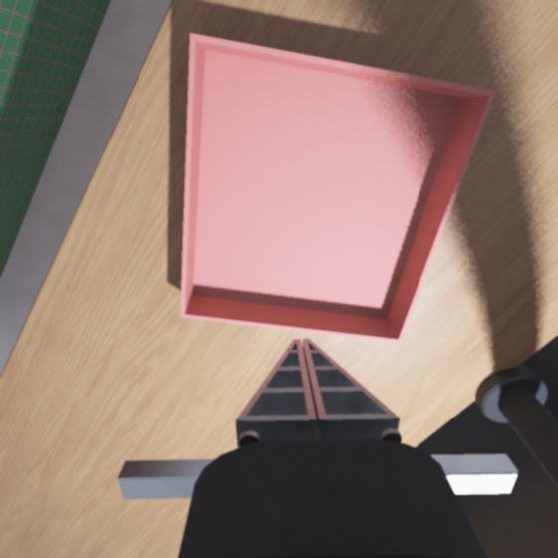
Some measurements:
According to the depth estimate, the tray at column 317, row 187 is 35.8 cm from the camera.
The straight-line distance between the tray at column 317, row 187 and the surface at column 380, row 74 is 11.5 cm.
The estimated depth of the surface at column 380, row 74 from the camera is 27.6 cm.
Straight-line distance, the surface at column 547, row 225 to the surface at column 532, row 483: 39.1 cm.
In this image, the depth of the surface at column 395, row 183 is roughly 35.7 cm.
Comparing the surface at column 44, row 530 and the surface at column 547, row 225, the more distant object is the surface at column 44, row 530.
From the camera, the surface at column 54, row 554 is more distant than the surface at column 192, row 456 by 11.5 cm.
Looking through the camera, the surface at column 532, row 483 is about 50.6 cm away.
